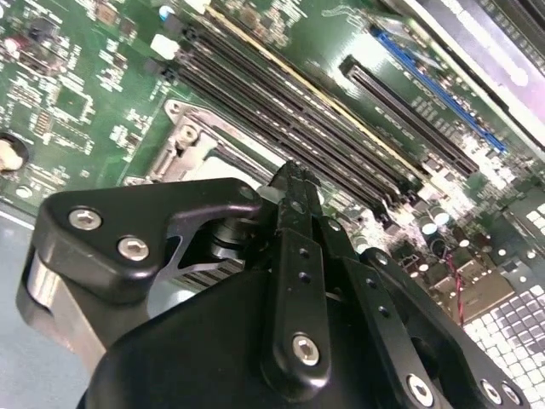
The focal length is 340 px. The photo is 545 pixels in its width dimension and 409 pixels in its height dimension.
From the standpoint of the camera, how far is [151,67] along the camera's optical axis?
145 millimetres

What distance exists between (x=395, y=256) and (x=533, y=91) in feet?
0.475

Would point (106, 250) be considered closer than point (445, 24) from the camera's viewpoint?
Yes

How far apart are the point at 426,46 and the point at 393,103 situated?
0.068 meters

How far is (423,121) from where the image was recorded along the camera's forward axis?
6.47 inches

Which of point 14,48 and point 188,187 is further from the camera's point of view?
point 14,48

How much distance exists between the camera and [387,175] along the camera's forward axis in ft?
0.609

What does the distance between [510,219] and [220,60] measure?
0.609ft

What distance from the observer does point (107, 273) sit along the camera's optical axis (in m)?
0.065

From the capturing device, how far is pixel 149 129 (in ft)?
0.592

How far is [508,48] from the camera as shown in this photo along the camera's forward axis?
0.090 meters

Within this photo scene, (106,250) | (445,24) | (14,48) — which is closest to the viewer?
(106,250)

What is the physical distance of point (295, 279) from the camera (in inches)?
3.17

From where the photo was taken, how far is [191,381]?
0.055 m

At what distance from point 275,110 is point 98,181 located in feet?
0.375

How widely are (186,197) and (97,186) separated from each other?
13.5 cm

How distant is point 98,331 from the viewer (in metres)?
0.062

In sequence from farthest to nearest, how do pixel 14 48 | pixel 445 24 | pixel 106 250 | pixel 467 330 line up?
pixel 467 330 > pixel 14 48 > pixel 445 24 > pixel 106 250

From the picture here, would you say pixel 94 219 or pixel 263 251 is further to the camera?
pixel 263 251

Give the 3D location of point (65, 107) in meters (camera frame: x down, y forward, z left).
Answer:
(-0.050, 0.175, 0.108)

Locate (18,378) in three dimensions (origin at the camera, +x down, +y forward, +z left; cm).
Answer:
(14.9, 28.3, 21.4)

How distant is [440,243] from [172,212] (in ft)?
0.577

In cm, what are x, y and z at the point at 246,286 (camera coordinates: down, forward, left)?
(2.0, 8.0, 0.6)
